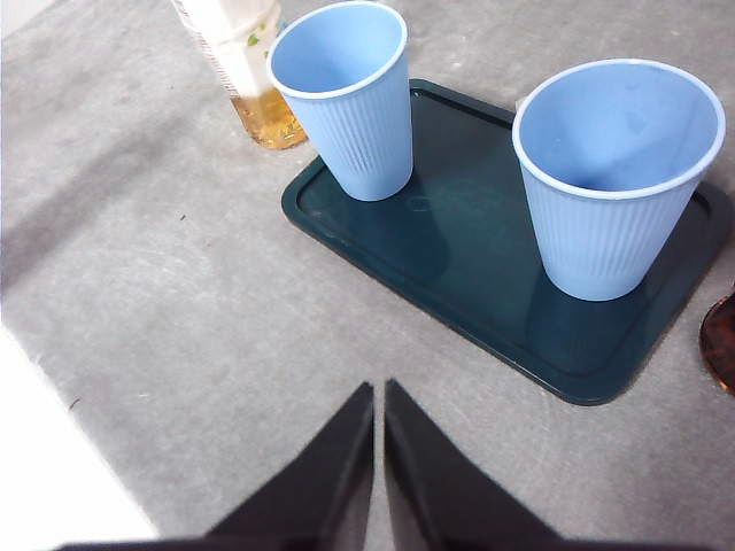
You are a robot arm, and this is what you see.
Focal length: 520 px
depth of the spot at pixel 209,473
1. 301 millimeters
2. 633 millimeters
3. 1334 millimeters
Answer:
1
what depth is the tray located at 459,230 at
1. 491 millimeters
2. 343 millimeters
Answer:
2
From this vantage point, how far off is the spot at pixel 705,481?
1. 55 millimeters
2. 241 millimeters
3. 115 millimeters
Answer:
2
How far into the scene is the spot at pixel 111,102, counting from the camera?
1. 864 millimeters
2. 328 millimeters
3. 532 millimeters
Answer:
3
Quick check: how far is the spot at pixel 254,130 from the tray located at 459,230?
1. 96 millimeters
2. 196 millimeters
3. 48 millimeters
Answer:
2
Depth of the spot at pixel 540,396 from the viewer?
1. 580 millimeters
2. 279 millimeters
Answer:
2
